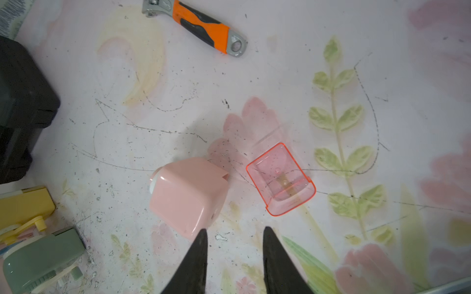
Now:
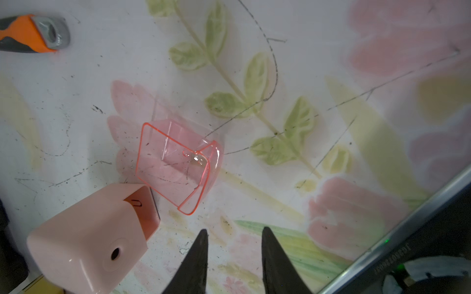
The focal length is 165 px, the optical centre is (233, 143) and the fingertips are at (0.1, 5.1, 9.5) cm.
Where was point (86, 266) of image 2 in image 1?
[202, 214]
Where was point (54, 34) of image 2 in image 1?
[239, 49]
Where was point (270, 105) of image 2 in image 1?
[359, 178]
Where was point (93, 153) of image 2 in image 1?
[196, 127]
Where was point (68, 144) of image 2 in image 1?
[177, 107]
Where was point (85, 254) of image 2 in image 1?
[207, 206]
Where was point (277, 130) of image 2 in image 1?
[354, 195]
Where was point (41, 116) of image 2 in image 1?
[170, 77]
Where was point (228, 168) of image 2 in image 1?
[303, 198]
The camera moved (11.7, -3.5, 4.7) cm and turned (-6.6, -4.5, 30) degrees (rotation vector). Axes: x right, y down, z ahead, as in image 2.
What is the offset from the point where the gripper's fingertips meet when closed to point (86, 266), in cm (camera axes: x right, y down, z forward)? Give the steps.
Same point in image 1: (202, 214)
Lens distortion: small
Without the rotation = (202, 214) rotated by (6.6, 4.5, -30) degrees = (249, 195)
Disparity in x = 249 − 86 = 163 px
Pixels from centre = 249 − 233 = 16 px
Depth = (focal length × move right − pixels from centre × move ahead) ÷ disparity = (165 × 11.7 − 16 × 4.7) ÷ 163 = (1930.5 − 75.2) ÷ 163 = 1855.3 ÷ 163 = 11.4 cm
Right of the camera ≈ -10.2 cm
Down from the camera ≈ 8.0 cm
From the fingertips = (right, down, depth) − fingertips = (-10.2, 8.0, 11.4) − (0.1, 5.1, 9.5) = (-10.3, 2.9, 1.9) cm
Between the fingers? no
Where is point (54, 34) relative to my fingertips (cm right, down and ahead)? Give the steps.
Same point in image 1: (239, 49)
Lens distortion: small
Without the rotation = (239, 49) rotated by (6.6, 4.5, -30) degrees = (196, 31)
Disparity in x = 196 − 54 = 142 px
Pixels from centre = 196 − 233 = -37 px
Depth = (focal length × move right − pixels from centre × move ahead) ÷ disparity = (165 × 11.7 − (-37) × 4.7) ÷ 142 = (1930.5 − (-173.9)) ÷ 142 = 2104.4 ÷ 142 = 14.8 cm
Right of the camera ≈ -16.1 cm
Down from the camera ≈ -9.2 cm
From the fingertips = (right, down, depth) − fingertips = (-16.1, -9.2, 14.8) − (0.1, 5.1, 9.5) = (-16.2, -14.3, 5.3) cm
Between the fingers? no
